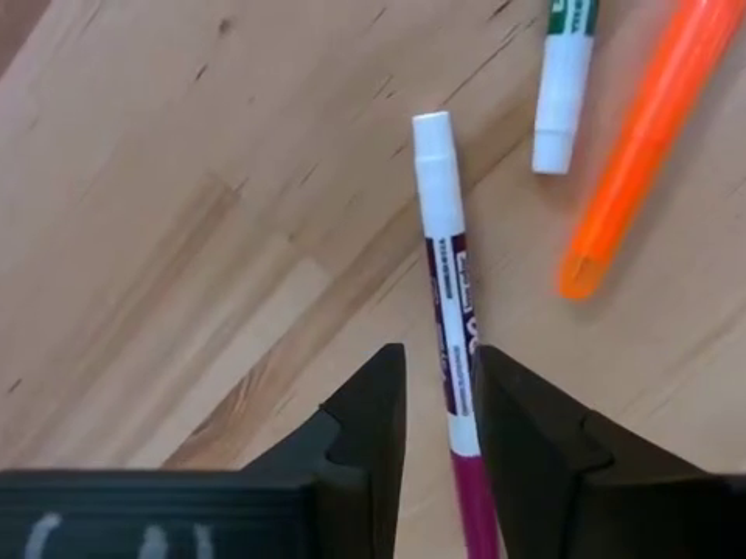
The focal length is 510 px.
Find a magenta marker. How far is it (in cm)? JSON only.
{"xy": [446, 294], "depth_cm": 12.8}
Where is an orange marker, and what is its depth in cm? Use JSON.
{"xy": [655, 140], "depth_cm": 11.5}
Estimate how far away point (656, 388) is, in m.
0.144
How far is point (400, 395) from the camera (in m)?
0.081
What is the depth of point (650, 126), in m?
0.114
